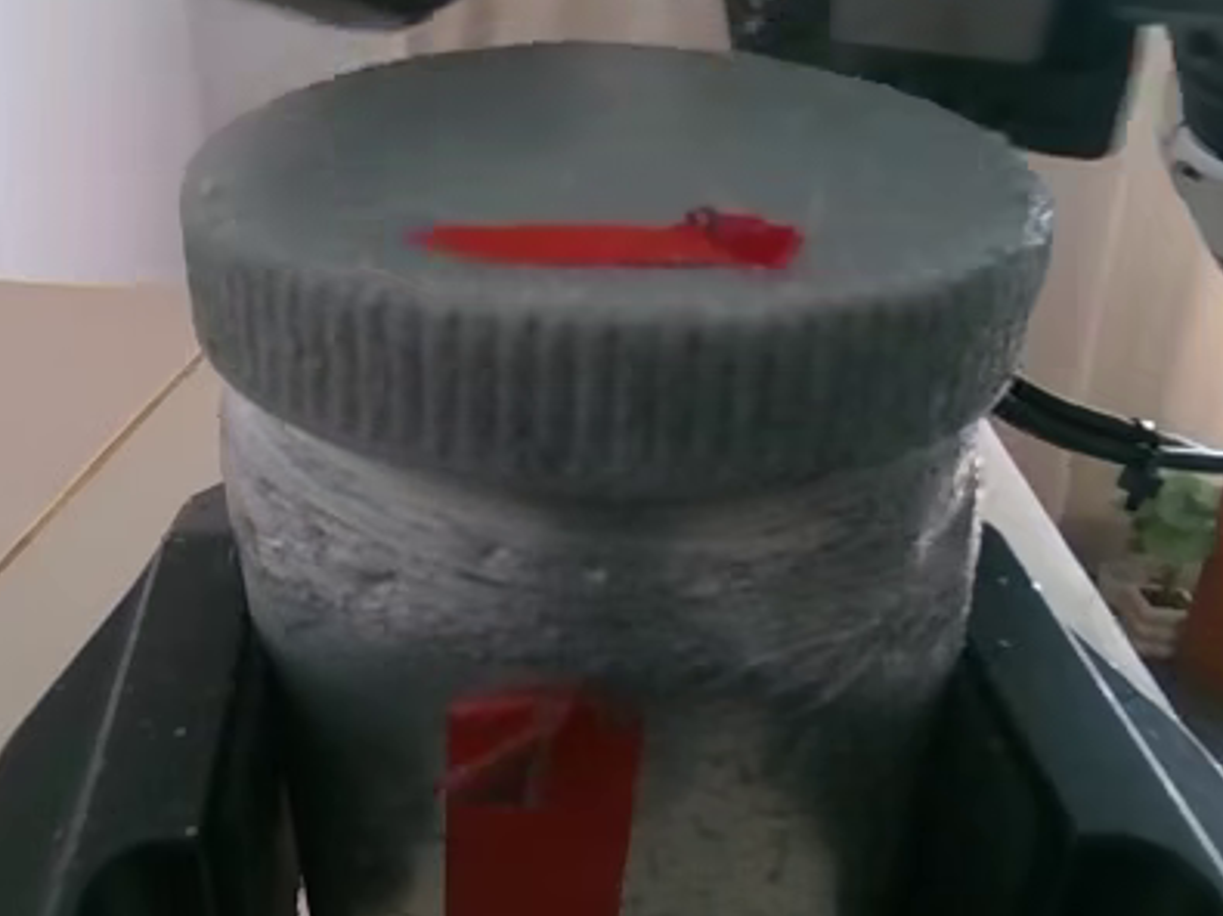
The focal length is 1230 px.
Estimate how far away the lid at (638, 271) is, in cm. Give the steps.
Real size ≈ 4.1 cm
Edges: (188, 242), (1031, 298)
Size in the image = √((1031 − 188)² + (298 − 242)²) = 845 px
Depth = focal length × real size ÷ size in the image = 1230 × 4.1 ÷ 845 = 6.0 cm
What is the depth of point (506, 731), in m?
0.060
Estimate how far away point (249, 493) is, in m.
0.067
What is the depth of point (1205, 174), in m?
0.255
